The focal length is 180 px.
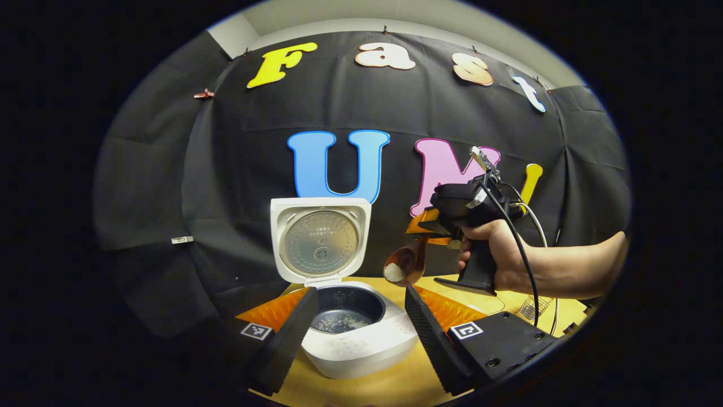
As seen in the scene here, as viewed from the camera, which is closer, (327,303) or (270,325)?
(270,325)

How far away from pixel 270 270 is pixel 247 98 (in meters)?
0.866

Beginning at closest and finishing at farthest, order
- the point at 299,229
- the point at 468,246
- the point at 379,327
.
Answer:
the point at 468,246, the point at 379,327, the point at 299,229

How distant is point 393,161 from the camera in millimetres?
576

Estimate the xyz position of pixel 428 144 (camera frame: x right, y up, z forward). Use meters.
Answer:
(0.226, 0.248, 0.547)

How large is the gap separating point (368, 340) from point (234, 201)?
71.5 centimetres

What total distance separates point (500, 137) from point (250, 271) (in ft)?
4.097

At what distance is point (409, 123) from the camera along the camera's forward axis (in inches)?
20.97

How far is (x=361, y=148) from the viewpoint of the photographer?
56.3 centimetres

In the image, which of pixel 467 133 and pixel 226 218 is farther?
pixel 226 218

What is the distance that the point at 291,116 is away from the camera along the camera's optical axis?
533 millimetres

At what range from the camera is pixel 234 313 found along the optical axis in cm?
53.8

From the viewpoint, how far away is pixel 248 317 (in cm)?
7.5

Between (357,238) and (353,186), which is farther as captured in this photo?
(353,186)

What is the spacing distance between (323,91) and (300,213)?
1.657 feet

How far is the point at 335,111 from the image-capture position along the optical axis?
1.743 feet

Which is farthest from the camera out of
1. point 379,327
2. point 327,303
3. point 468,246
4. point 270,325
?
point 327,303

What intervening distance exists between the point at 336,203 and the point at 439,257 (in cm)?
55.0

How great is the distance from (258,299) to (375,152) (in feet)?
2.921

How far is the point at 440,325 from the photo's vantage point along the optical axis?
7.5cm

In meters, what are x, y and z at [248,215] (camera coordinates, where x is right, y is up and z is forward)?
(-0.458, -0.027, 0.632)

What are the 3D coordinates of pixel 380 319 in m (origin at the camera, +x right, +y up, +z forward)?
(0.042, -0.266, 0.319)

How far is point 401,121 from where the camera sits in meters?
0.532
